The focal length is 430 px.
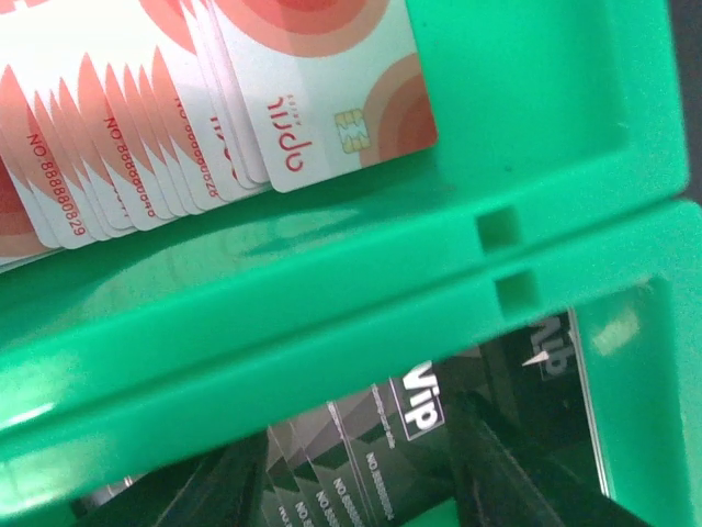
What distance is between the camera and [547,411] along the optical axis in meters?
0.161

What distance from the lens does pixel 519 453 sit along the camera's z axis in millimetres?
66

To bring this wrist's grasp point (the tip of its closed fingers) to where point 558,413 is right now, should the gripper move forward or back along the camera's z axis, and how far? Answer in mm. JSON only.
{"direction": "forward", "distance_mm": 66}

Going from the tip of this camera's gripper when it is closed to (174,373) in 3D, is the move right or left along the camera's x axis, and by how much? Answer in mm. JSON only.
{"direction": "left", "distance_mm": 27}

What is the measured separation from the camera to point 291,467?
14.0 centimetres

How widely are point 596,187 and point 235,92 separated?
0.088 m

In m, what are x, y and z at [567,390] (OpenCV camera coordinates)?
(0.083, 0.047, 0.160)

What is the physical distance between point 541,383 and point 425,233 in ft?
0.404

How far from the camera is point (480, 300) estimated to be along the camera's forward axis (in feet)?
0.214

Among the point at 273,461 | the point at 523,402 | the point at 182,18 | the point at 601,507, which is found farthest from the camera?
the point at 523,402

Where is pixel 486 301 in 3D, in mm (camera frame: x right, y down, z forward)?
(21, 6, 66)

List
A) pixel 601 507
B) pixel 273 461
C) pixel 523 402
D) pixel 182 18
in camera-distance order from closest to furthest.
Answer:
1. pixel 601 507
2. pixel 182 18
3. pixel 273 461
4. pixel 523 402

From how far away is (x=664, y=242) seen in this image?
0.072 m

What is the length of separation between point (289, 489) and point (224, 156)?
0.107 metres

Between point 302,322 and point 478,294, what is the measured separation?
0.027 m

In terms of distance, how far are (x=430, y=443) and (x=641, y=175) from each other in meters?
0.114

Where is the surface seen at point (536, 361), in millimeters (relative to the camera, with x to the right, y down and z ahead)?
(70, 35, 156)

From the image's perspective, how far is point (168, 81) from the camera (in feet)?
0.354

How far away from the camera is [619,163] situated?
0.069 m

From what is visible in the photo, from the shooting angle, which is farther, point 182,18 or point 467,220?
point 182,18

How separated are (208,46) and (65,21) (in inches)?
1.28

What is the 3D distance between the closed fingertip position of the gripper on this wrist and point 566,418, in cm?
10.8

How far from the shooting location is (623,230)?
6.9 centimetres

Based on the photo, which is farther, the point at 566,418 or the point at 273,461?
the point at 566,418

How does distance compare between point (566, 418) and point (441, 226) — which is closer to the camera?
point (441, 226)

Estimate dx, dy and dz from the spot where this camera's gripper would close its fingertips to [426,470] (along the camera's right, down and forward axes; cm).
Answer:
(2.6, 4.0, 5.7)

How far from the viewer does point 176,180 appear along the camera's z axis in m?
0.112
